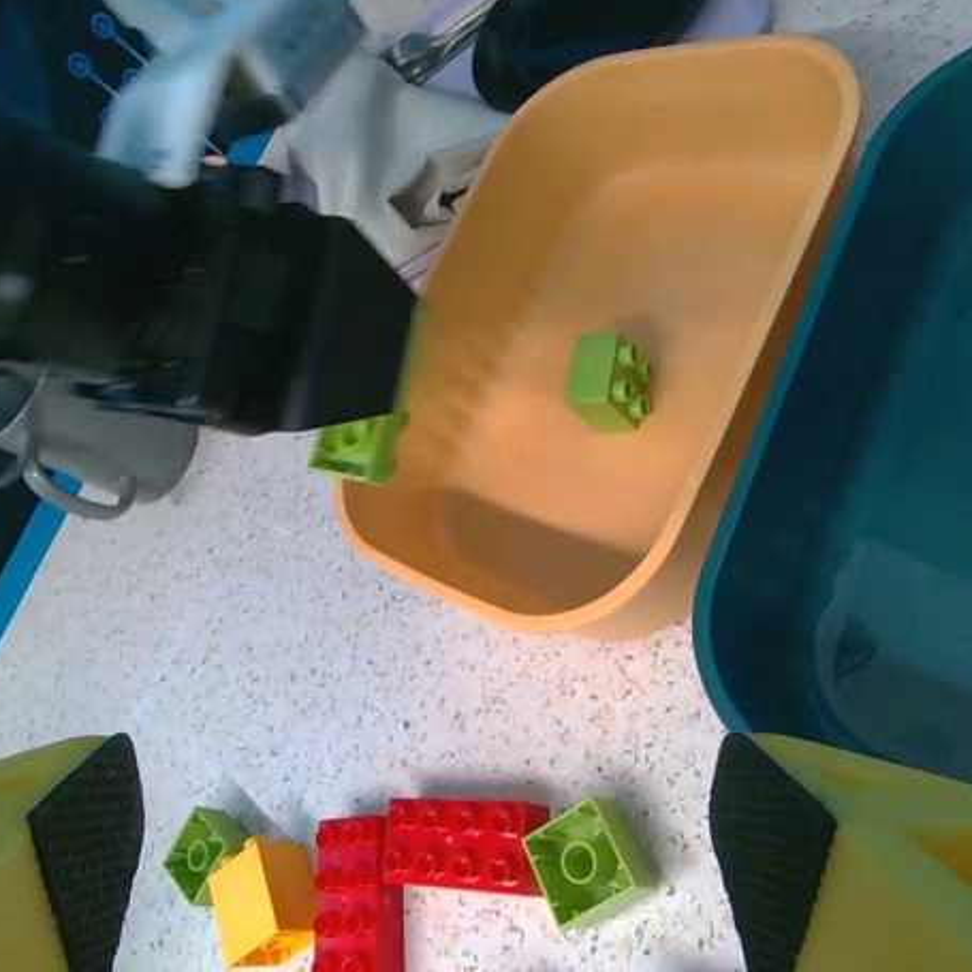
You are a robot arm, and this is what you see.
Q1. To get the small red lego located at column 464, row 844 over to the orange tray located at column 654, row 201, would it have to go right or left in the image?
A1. right

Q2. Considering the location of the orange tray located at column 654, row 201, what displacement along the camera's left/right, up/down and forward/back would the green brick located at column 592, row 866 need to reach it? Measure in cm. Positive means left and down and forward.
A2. [-5.3, -26.5, 11.1]

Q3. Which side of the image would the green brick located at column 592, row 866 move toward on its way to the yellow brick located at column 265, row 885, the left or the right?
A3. left

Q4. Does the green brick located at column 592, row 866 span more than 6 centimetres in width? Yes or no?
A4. no

